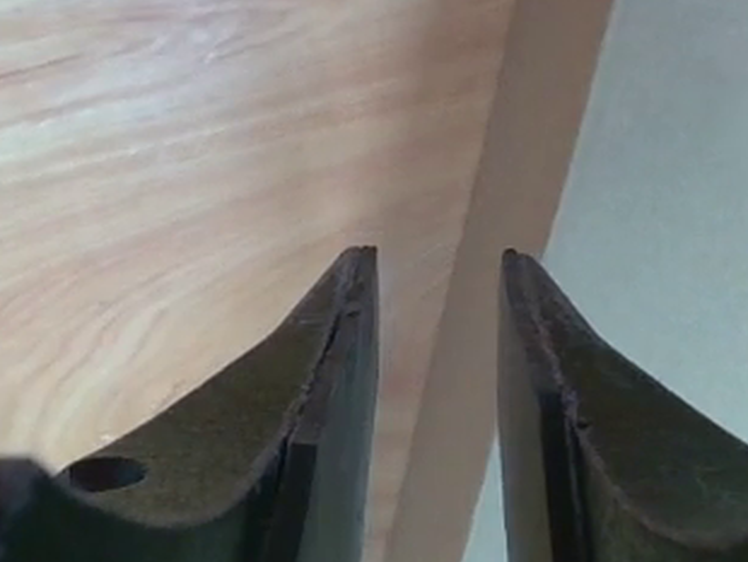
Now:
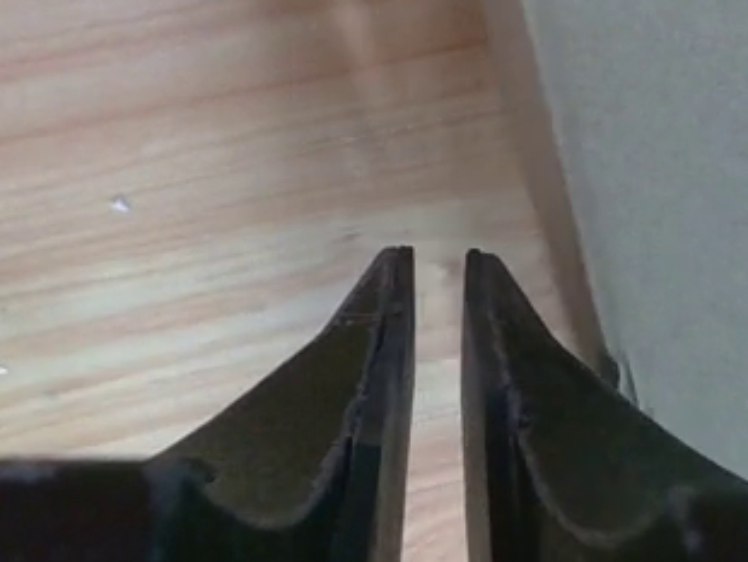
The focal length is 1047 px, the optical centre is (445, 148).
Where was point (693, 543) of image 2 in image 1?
on the gripper
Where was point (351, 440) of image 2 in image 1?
on the gripper
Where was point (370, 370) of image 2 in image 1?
on the gripper
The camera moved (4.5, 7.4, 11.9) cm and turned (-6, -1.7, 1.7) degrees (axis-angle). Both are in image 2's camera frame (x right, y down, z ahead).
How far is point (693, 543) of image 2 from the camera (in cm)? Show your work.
Match in image 1: it moves with the camera, so can't triangulate
Depth ~ 3.3 cm
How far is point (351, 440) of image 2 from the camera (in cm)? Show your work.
Match in image 1: it moves with the camera, so can't triangulate
Depth ~ 8.2 cm
